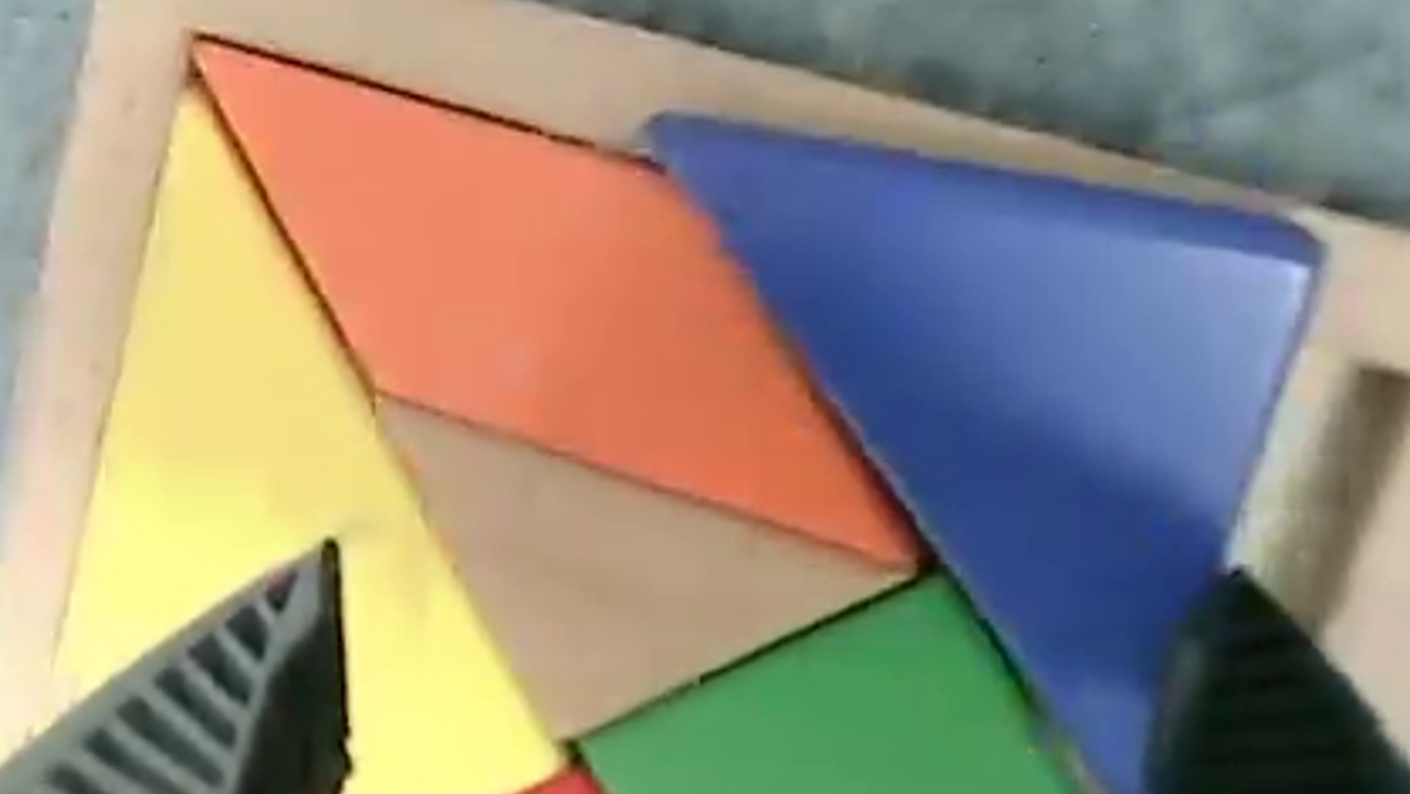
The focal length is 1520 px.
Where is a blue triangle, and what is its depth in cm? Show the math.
Position in the image: (1049, 356)
Endpoints: (884, 472), (1252, 213)
Span in the image = √((1252 − 884)² + (472 − 213)²) = 450 px
Real span ≈ 3.5 cm
Distance = focal length × real span / span in the image = 1520 × 3.5 / 450 = 11.8 cm
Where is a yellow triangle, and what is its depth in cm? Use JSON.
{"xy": [248, 451], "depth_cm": 14.7}
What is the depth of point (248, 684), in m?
0.109
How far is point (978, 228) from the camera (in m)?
0.123
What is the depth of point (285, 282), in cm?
14.3
